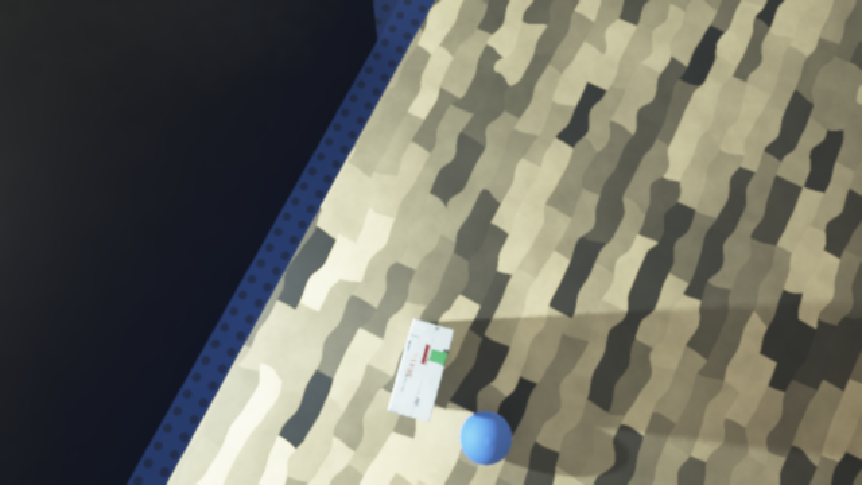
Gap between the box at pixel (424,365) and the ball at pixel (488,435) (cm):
4.4
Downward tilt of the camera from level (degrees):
81
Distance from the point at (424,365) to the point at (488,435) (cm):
12.8
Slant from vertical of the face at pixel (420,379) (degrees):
90
